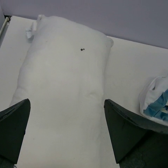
> What depth does the camera see the pillow at (66, 70) at? Roughly is fine. Tell me briefly.
Somewhere near 0.41 metres.
> For the small white tag at (29, 32) and the surface at (52, 58), which is farther from the camera? Tell me briefly.
the small white tag at (29, 32)
> Figure out whether the surface at (142, 43) or the surface at (55, 159) is nearer the camera. Answer in a sentence.
I'd say the surface at (55, 159).
> Estimate depth: the surface at (87, 161). Roughly is fine. Tell me briefly.
0.34 metres from the camera.
> What depth would a depth sensor at the camera report for the surface at (33, 145)? Roughly is fine. Answer in a sentence.
It's roughly 0.30 metres from the lens.
